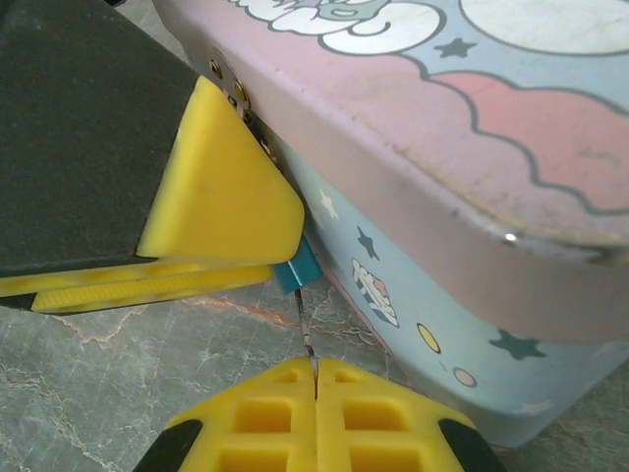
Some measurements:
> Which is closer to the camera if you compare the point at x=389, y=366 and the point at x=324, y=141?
the point at x=324, y=141
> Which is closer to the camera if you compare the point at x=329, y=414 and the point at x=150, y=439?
the point at x=329, y=414
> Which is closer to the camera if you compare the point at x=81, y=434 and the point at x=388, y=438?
the point at x=388, y=438
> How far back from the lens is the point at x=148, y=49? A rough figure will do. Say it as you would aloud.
seven centimetres
